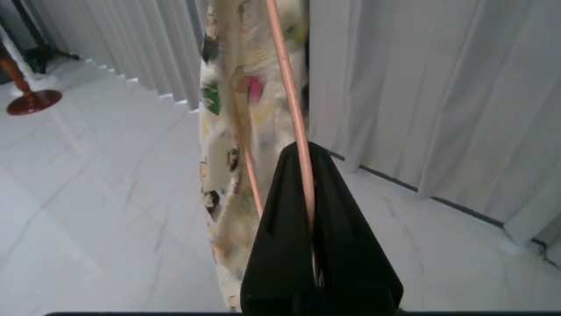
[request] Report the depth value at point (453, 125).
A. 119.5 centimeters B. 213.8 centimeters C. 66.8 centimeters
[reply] A. 119.5 centimeters
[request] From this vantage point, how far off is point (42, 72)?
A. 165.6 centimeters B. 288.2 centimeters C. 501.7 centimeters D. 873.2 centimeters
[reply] B. 288.2 centimeters
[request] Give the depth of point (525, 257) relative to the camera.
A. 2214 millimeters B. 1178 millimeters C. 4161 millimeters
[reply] B. 1178 millimeters
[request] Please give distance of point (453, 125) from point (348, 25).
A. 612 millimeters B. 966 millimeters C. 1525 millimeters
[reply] A. 612 millimeters
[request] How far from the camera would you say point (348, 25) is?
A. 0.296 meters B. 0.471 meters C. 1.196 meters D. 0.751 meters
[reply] C. 1.196 meters
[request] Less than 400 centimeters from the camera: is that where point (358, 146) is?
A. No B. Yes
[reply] B. Yes
